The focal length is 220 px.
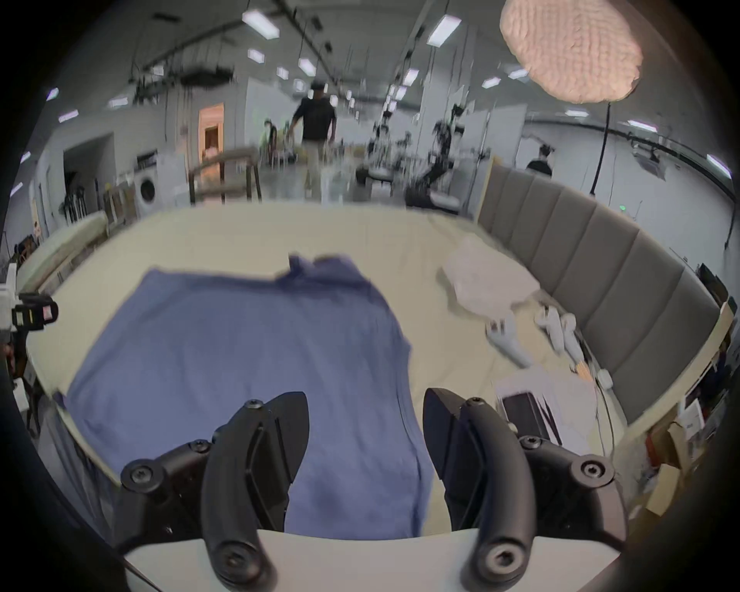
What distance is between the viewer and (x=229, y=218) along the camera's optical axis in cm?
75.9

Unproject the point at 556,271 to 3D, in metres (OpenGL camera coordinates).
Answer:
(0.607, 0.081, -0.543)

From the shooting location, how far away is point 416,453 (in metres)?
0.230

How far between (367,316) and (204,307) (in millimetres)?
340

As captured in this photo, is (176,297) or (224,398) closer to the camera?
(224,398)

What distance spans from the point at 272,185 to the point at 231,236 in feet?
12.904

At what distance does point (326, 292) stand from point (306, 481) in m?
0.348

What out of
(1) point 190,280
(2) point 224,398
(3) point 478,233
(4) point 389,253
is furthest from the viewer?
(3) point 478,233

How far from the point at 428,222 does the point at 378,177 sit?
321.1 cm

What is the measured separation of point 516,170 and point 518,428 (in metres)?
0.962

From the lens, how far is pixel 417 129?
15.862 ft

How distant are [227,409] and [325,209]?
0.878 metres

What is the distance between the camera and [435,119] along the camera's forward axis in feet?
14.101

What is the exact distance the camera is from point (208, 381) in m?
0.258

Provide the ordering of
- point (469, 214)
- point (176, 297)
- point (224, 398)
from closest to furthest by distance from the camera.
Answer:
point (224, 398) < point (176, 297) < point (469, 214)

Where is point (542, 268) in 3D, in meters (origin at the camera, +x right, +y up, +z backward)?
(0.601, 0.099, -0.607)

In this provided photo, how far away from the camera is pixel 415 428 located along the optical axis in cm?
25.8

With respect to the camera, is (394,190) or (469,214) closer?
(469,214)

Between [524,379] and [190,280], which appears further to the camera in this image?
[190,280]

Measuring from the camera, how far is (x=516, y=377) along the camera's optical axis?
1.092 feet

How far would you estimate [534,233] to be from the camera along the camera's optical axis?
0.640 m

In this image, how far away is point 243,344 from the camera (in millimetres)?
326

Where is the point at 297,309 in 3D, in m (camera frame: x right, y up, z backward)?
(-0.142, -0.025, -0.409)
